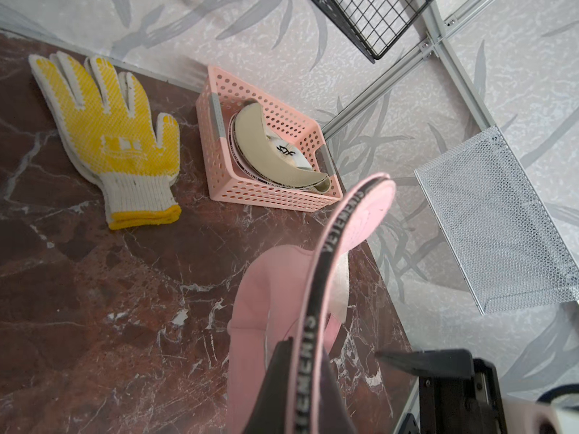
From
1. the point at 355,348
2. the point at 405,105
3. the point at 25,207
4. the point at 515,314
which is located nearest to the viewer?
the point at 25,207

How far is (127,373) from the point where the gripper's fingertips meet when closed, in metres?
0.253

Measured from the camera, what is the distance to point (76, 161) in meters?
0.292

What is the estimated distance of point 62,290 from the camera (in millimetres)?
248

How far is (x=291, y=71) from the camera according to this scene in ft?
1.897

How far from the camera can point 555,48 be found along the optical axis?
1.628 feet

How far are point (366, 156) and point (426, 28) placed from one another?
332mm

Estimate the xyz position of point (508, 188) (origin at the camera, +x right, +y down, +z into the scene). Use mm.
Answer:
(505, -61, 538)

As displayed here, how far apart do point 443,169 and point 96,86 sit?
2.309 feet

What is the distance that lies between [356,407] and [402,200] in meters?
0.515

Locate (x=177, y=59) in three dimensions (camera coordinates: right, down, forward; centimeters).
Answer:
(-20.1, -26.7, 44.7)

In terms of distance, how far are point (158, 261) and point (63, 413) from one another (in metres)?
0.146

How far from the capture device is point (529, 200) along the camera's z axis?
1.680 ft

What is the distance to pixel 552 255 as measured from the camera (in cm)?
49.5

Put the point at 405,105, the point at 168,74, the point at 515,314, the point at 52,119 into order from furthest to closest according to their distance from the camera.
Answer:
the point at 405,105, the point at 515,314, the point at 168,74, the point at 52,119

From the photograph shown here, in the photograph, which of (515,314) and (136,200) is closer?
(136,200)

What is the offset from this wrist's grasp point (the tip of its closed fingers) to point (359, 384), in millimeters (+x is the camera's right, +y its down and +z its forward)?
(134, 256, 375)

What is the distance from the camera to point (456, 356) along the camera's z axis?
20.7 centimetres

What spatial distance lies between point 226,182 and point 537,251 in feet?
2.191

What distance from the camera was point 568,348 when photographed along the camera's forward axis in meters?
0.512

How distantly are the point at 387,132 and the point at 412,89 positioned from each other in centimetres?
12.5

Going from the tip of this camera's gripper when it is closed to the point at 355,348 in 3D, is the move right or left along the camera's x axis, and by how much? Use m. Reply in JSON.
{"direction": "right", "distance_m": 0.134}

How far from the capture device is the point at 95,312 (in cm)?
25.9

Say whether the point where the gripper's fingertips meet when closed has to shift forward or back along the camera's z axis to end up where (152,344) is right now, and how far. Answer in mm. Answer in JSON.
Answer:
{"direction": "forward", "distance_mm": 184}

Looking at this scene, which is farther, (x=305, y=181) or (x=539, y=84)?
(x=539, y=84)

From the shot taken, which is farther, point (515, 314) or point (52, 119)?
point (515, 314)

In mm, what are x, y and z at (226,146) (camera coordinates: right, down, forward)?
(-90, -96, 358)
